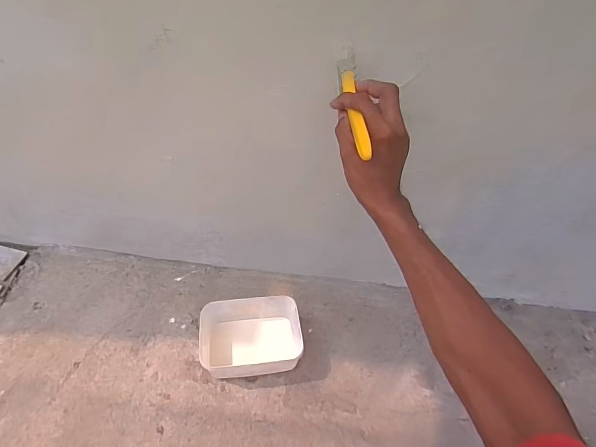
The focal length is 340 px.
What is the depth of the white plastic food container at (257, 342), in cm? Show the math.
Opposite edges: (198, 337), (303, 337)
Actual size ≈ 21.5 cm
Size in the image = 303 − 198 = 105 px
Depth = focal length × actual size ÷ size in the image = 340 × 21.5 ÷ 105 = 69.6 cm
